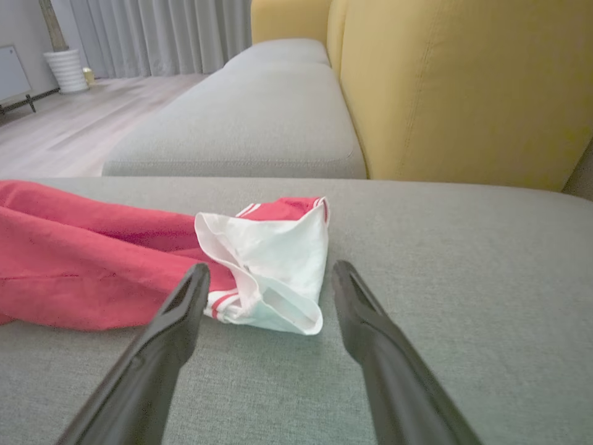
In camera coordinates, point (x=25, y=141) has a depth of 173.6 centimetres.
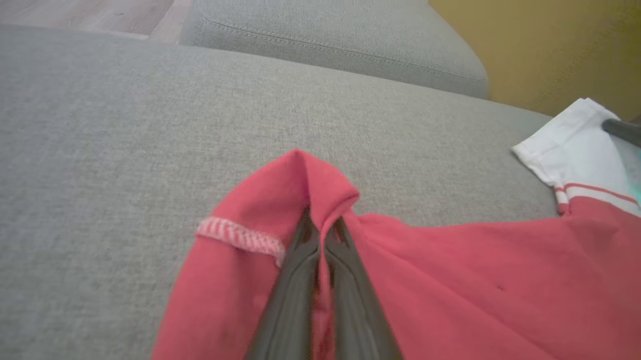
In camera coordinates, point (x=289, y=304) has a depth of 6.2 centimetres.
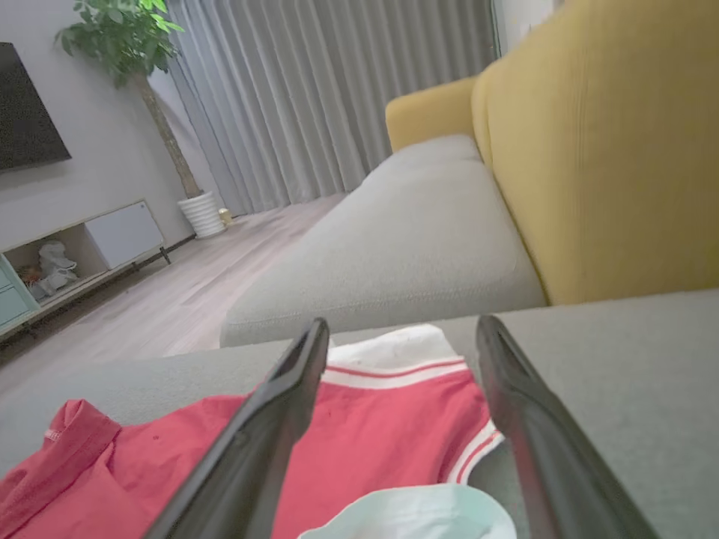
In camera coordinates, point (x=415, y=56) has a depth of 332.1 centimetres.
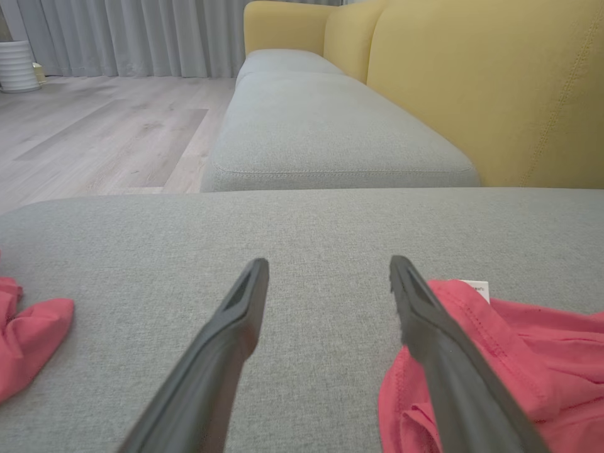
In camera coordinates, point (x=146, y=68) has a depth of 331.2 centimetres.
